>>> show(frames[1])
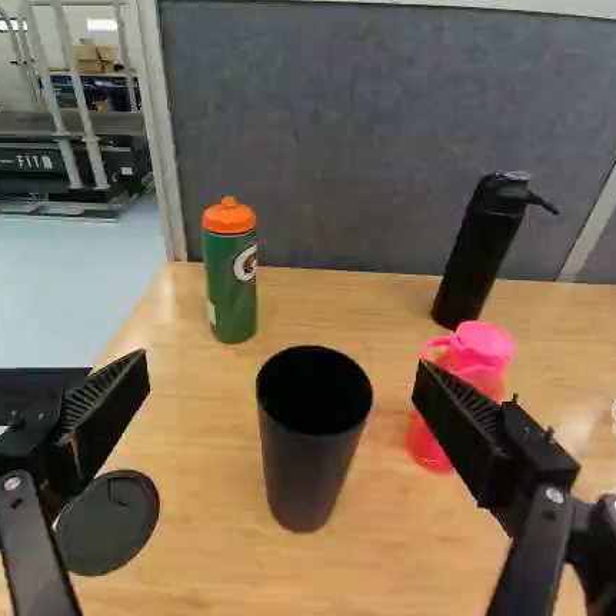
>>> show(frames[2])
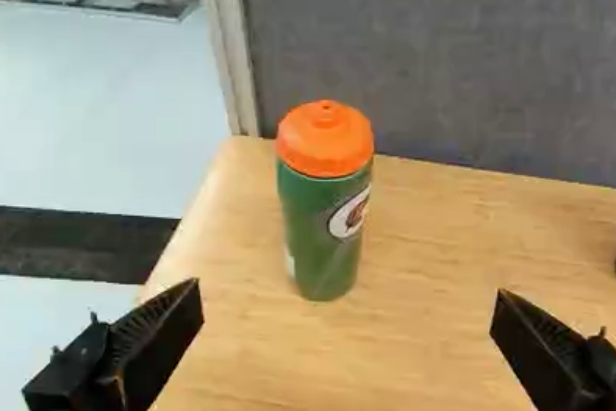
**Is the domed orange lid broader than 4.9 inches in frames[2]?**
No

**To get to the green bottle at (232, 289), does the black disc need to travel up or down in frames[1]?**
up

